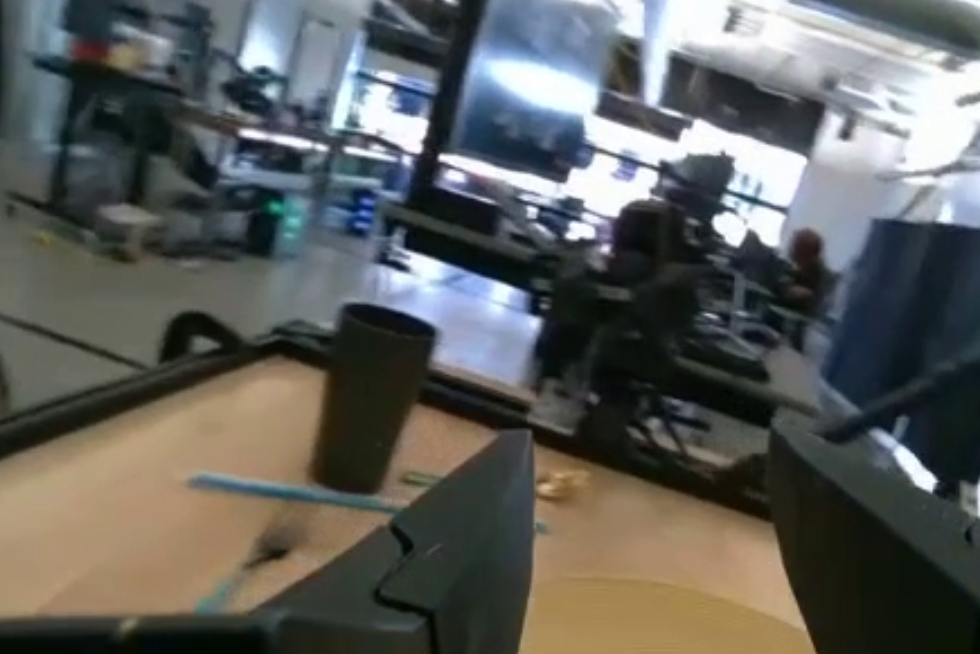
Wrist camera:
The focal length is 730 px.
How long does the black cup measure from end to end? About 5.6 inches
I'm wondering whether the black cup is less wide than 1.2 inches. No
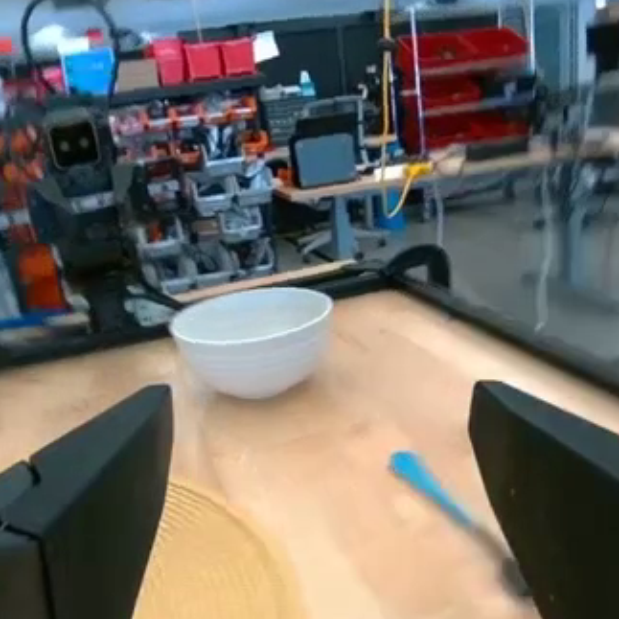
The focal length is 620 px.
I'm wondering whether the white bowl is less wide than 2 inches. No
